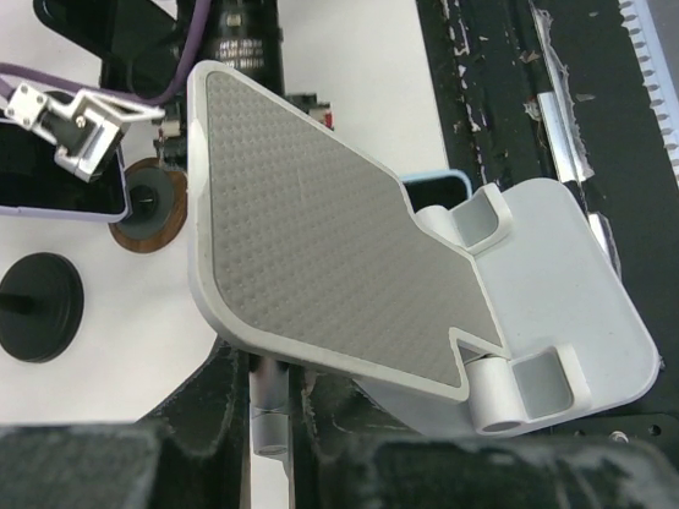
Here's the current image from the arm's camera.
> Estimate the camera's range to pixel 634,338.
approximately 127 millimetres
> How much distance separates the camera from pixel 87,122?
approximately 278 millimetres
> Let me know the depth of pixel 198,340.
approximately 447 millimetres
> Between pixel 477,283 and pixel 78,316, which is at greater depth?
pixel 78,316
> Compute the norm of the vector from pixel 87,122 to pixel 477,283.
approximately 234 millimetres
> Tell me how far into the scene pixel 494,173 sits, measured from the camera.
approximately 400 millimetres
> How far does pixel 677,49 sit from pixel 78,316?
approximately 526 millimetres
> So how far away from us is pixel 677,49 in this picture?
approximately 377 millimetres
